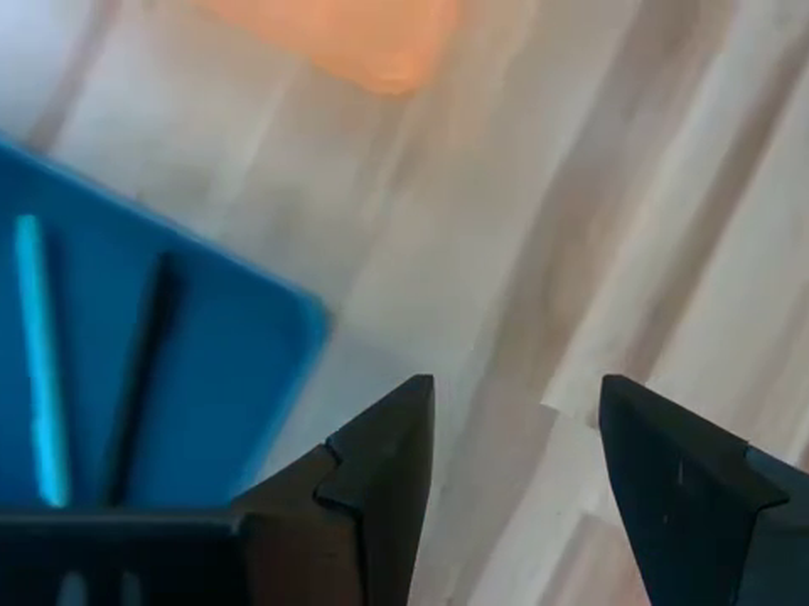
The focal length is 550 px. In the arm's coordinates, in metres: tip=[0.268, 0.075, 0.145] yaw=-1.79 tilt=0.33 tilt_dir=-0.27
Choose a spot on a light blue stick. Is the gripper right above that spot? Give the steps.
Light blue stick: at (37, 364)
Spot straight below the gripper: (493, 341)
Offset right in the picture ≈ -0.219 m
Offset up in the picture ≈ -0.008 m
Picture right, in the arm's axes = (cos(yaw), sin(yaw)) = (cos(-1.79), sin(-1.79)) = (-0.217, -0.976)
Picture up, in the arm's axes = (-sin(yaw), cos(yaw)) = (0.976, -0.217)
Move = offset right × picture right + offset up × picture up = -0.219 × (-0.217, -0.976) + (-0.008) × (0.976, -0.217) = (0.040, 0.215) m
Target = tip + move = (0.268, 0.075) + (0.040, 0.215) = (0.308, 0.290) m
Distance to move = √(0.040² + 0.215²) = 0.219 m
Lined up (within 0.02 m)? 0.219 ≥ 0.02, so no
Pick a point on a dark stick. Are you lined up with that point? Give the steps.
Dark stick: at (135, 379)
Spot straight below the gripper: (493, 341)
Offset right in the picture ≈ -0.174 m
Offset up in the picture ≈ -0.016 m
Picture right, in the arm's axes = (cos(yaw), sin(yaw)) = (cos(-1.79), sin(-1.79)) = (-0.217, -0.976)
Picture up, in the arm's axes = (-sin(yaw), cos(yaw)) = (0.976, -0.217)
Move = offset right × picture right + offset up × picture up = -0.174 × (-0.217, -0.976) + (-0.016) × (0.976, -0.217) = (0.022, 0.173) m
Target = tip + move = (0.268, 0.075) + (0.022, 0.173) = (0.290, 0.248) m
Distance to move = √(0.022² + 0.173²) = 0.174 m
Lined up (within 0.02 m)? 0.174 ≥ 0.02, so no
